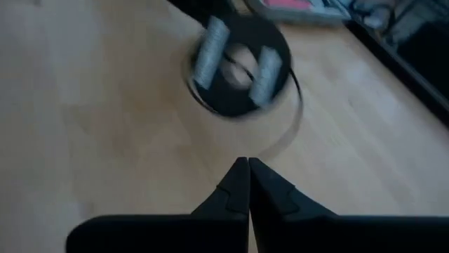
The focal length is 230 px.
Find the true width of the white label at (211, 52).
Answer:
1.4 centimeters.
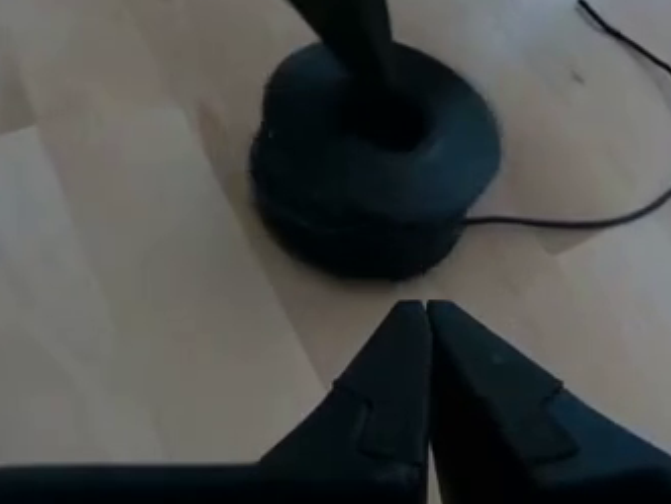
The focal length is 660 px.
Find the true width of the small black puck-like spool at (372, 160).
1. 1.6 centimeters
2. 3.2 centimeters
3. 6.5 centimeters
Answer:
3
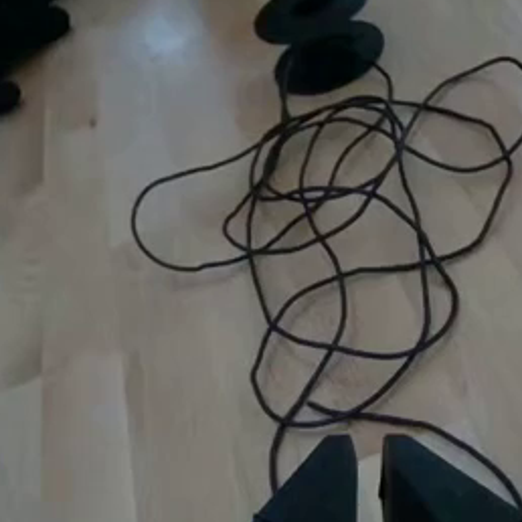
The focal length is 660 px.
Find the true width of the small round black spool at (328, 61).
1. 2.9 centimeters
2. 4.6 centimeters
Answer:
1
